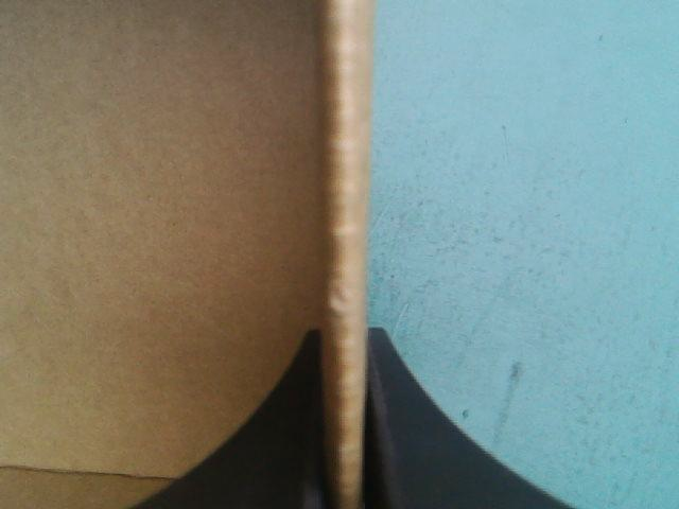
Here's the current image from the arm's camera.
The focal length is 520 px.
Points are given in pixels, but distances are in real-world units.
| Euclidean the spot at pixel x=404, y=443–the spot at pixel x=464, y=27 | 0.305 metres |
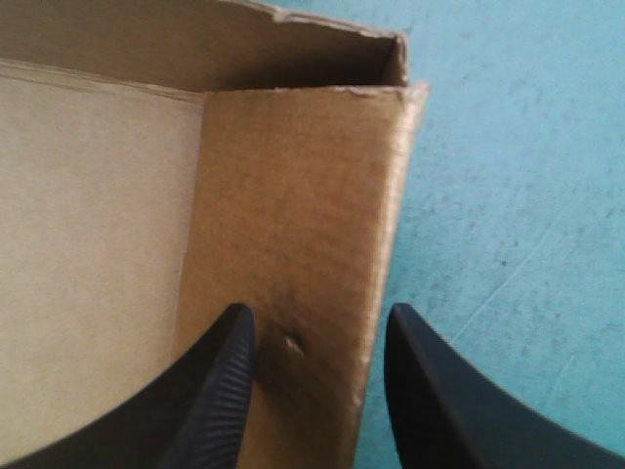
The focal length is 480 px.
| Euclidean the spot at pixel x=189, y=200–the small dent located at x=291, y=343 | 0.100 metres |
